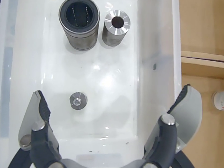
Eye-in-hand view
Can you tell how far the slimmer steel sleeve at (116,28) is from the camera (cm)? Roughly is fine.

Around 18 cm

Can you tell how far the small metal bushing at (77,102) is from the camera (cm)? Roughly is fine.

Around 17 cm

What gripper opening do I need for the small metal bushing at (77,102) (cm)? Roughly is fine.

Around 2 cm

